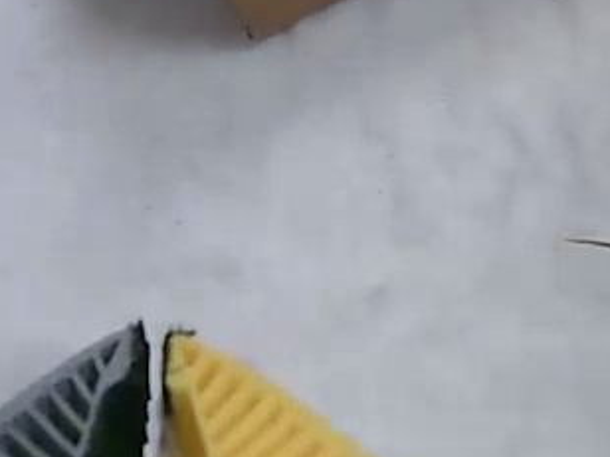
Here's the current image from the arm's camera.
Seen from the camera, the spot at pixel column 551, row 78 lies at a depth of 17 cm.
distance from the spot at pixel column 44, row 297 to the spot at pixel column 551, row 78 is roughly 11 cm
Relative to the camera, the spot at pixel column 476, row 268 sits at a depth of 16 cm.
The distance from the spot at pixel column 476, row 268 to the spot at pixel column 204, row 66 is 7 cm.
From where the picture was taken, the spot at pixel column 545, row 16 is about 18 cm away.
Along the camera's viewing axis, the spot at pixel column 228, row 325 is 17 cm out.
